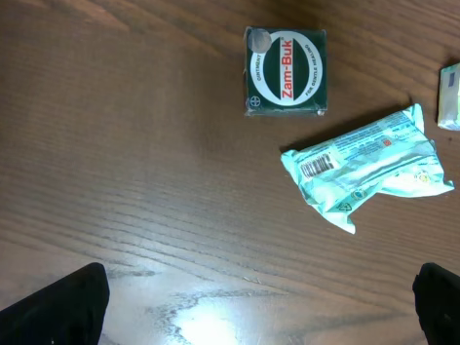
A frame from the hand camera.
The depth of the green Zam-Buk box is 23.8 centimetres.
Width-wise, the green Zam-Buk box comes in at 6.2 centimetres.
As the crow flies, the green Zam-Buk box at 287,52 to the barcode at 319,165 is 8.9 centimetres.
